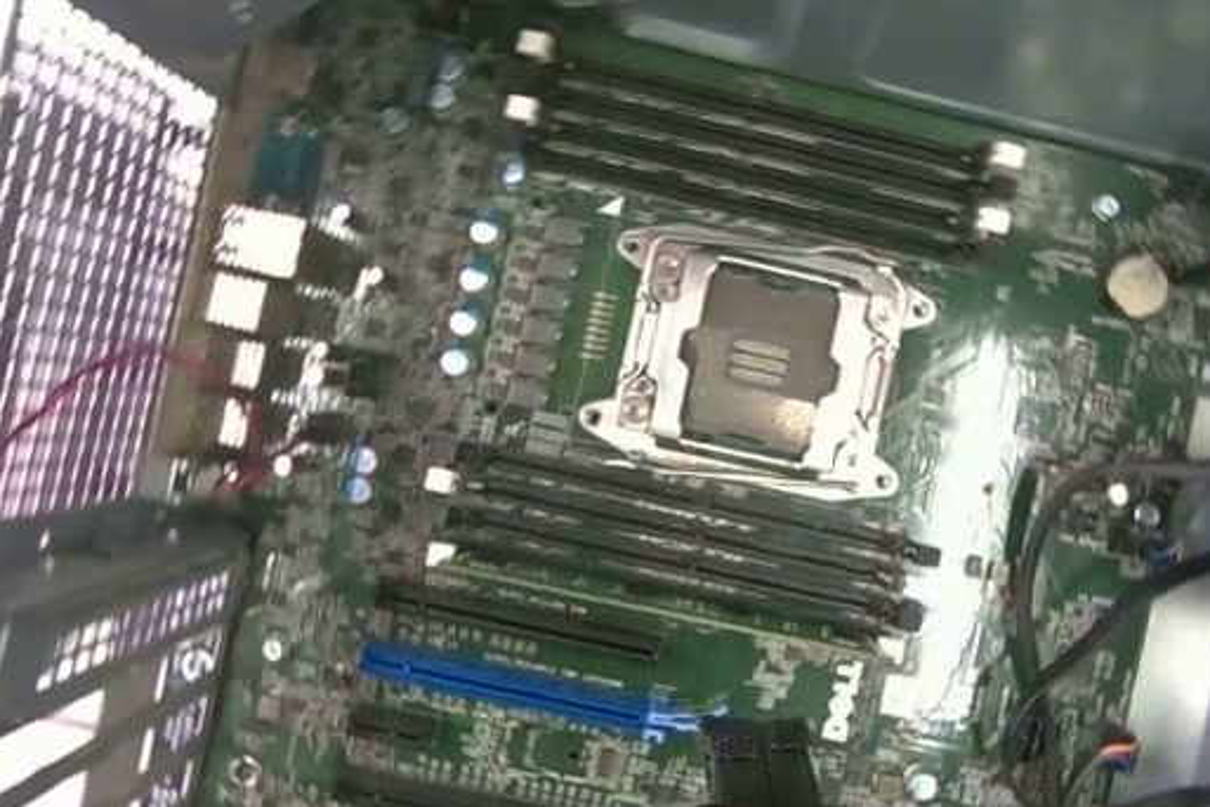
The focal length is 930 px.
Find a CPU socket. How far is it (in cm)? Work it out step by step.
Pixel: (758, 359)
Endpoints: (627, 337), (890, 383)
Apparent size = √((890 - 627)² + (383 - 337)²) = 267 px
Actual size ≈ 8.5 cm
Depth = focal length · actual size / apparent size = 930 · 8.5 / 267 = 29.6 cm
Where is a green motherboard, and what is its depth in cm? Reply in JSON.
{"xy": [543, 182], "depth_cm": 29.5}
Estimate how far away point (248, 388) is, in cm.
27.8
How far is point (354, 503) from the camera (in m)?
0.294
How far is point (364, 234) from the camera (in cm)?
29.4
